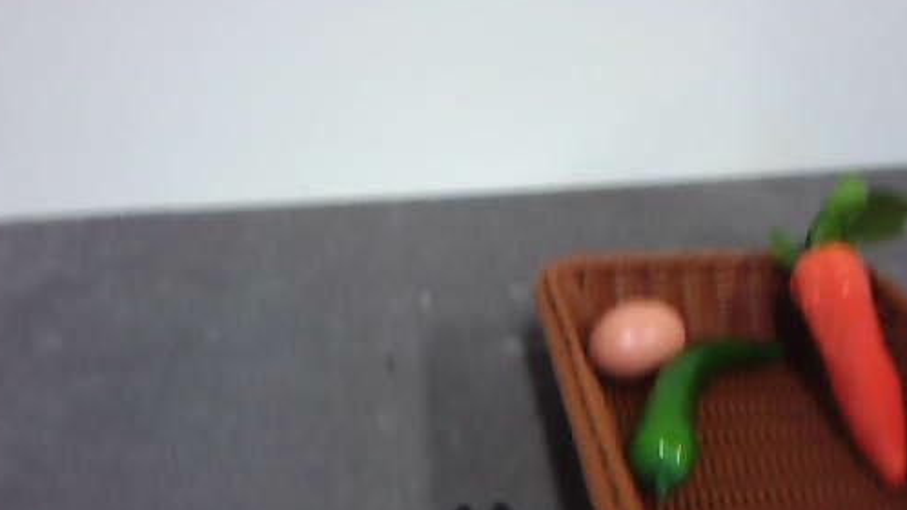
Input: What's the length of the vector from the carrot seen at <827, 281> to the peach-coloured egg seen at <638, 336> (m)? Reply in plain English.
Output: A string stretched from the carrot seen at <827, 281> to the peach-coloured egg seen at <638, 336> would measure 0.106 meters.
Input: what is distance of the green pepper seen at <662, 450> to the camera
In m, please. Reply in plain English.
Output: The green pepper seen at <662, 450> lies at roughly 0.370 meters from the camera.
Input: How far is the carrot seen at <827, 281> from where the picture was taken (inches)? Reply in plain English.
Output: In camera coordinates, the carrot seen at <827, 281> has a depth of 17.8 inches.
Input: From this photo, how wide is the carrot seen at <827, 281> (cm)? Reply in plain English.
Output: For the carrot seen at <827, 281>, the width is 3.1 centimeters.
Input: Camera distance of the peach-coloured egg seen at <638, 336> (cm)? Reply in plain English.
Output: The peach-coloured egg seen at <638, 336> lies at roughly 45.3 centimeters from the camera.
